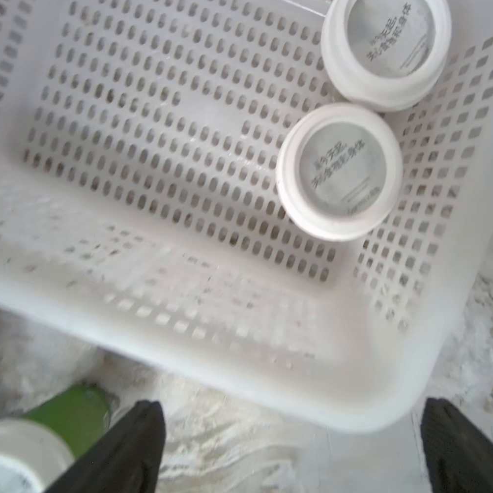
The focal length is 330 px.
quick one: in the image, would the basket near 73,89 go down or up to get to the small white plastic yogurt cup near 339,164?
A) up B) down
B
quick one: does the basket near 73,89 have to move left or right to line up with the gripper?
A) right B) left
A
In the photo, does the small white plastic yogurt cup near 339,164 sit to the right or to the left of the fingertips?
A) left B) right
B
